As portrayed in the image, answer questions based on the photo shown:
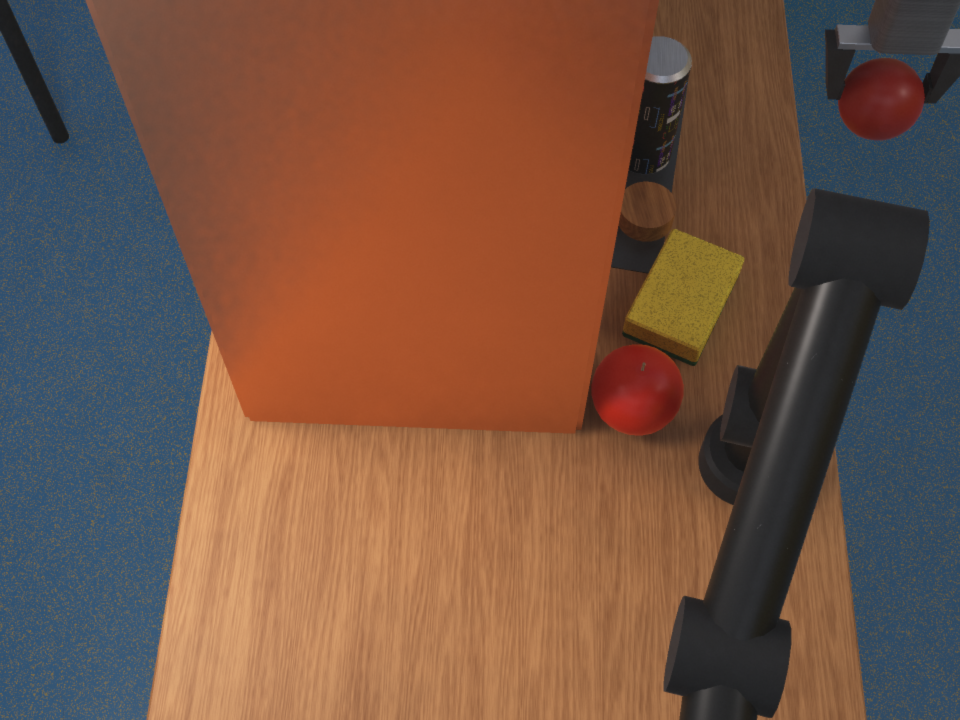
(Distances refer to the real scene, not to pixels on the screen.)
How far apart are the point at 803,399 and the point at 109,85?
5.560 ft

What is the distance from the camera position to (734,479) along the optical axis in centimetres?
94.6

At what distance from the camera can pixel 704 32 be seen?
1221 mm

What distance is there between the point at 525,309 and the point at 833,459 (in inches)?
12.98

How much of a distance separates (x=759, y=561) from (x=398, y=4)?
36.7 centimetres

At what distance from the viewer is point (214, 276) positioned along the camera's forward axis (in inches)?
31.85

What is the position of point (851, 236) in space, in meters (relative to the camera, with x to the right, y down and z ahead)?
(0.205, -0.068, 0.661)

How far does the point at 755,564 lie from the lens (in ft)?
2.264

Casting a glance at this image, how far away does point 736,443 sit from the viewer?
2.951 ft

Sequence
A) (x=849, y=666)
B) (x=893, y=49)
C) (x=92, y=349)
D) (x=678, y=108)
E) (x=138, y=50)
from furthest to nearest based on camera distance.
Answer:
(x=92, y=349), (x=678, y=108), (x=849, y=666), (x=893, y=49), (x=138, y=50)

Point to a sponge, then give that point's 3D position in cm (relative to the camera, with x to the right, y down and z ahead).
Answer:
(683, 296), at (17.5, -5.5, 103.4)

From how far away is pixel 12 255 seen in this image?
1.904 meters

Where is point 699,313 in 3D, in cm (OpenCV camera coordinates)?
(18.8, -4.0, 102.5)

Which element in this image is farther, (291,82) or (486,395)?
(486,395)

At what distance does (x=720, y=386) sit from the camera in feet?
3.364

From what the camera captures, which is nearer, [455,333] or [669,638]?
[455,333]

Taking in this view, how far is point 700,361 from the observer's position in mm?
1037

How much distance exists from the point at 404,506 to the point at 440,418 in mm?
78
